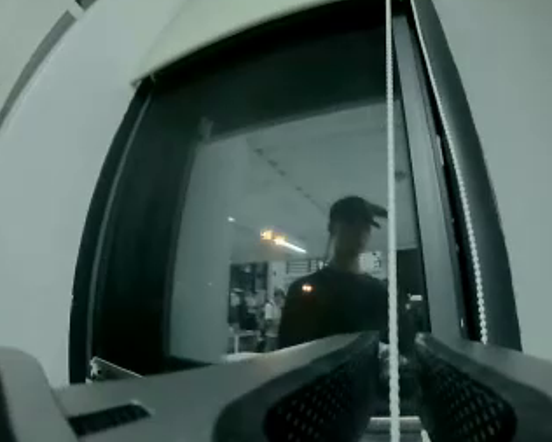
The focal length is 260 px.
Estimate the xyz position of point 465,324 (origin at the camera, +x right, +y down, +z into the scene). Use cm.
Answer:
(18.4, 11.5, 21.7)

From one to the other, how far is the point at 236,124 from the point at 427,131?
1.145 ft

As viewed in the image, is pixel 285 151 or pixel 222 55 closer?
pixel 285 151

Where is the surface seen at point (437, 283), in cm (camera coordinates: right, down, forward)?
(16.3, 7.2, 23.9)

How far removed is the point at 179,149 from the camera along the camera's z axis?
0.575m

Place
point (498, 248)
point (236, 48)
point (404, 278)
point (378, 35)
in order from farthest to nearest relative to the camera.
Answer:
1. point (236, 48)
2. point (378, 35)
3. point (404, 278)
4. point (498, 248)

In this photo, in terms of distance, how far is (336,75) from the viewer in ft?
1.383

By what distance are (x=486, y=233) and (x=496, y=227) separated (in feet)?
0.042

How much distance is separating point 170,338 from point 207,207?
227mm

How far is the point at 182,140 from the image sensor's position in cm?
57.9

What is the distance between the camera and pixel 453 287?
0.229 m

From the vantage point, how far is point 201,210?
48.6cm

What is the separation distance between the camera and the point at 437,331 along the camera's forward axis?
22.7 centimetres

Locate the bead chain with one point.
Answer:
[390,133]

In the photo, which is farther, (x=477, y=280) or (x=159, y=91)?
(x=159, y=91)

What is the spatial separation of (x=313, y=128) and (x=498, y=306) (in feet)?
1.174

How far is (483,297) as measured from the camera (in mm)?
182

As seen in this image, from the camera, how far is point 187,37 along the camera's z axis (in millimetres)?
663
